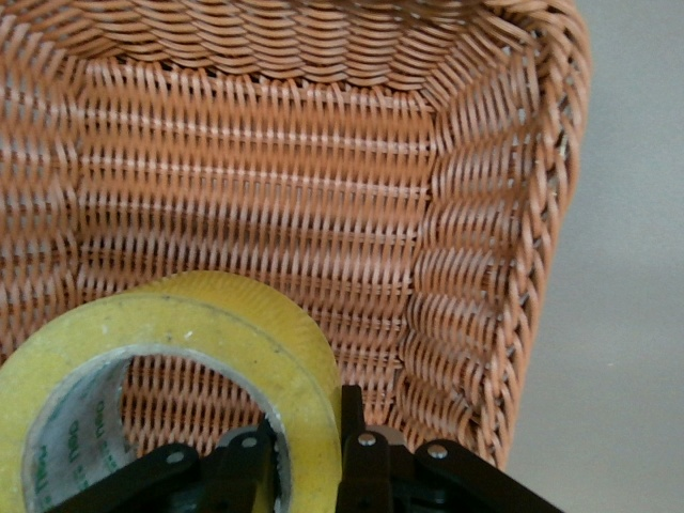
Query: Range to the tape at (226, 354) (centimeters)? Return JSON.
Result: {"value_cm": 11.1}
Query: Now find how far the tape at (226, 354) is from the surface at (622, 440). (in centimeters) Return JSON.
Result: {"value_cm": 24.5}
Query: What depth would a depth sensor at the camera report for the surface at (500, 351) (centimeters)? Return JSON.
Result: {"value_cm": 15.5}
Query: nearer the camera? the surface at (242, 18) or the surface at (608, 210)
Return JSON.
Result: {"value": "surface at (242, 18)"}
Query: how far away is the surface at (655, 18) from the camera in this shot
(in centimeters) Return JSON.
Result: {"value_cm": 20.3}
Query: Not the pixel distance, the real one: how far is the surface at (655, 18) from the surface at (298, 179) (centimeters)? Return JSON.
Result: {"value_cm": 19.3}
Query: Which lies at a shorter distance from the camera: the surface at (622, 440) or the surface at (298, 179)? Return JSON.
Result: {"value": "surface at (298, 179)"}
